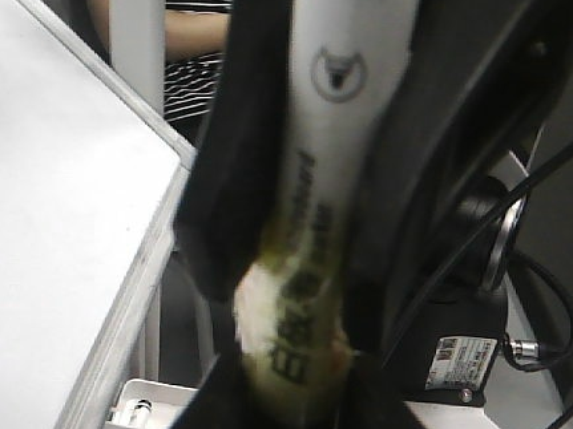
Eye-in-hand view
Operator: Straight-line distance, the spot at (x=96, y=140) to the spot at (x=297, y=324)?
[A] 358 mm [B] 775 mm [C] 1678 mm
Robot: [A] 358 mm
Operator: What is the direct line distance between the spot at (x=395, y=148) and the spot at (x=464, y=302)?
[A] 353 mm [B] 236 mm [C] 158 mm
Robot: [A] 353 mm
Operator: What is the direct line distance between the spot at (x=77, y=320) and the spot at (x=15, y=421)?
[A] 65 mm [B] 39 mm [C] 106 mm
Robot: [A] 65 mm
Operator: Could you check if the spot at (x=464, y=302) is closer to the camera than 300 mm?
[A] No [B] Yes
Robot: [A] No
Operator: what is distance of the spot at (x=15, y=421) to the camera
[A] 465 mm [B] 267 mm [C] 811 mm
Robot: [B] 267 mm
